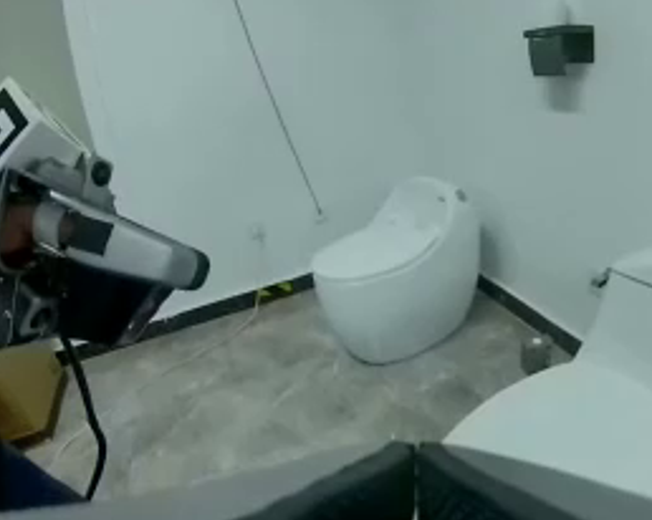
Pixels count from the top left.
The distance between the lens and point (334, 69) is 1.78 metres.
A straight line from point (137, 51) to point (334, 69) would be 0.93 metres long.
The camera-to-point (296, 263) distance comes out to 2.11 metres.
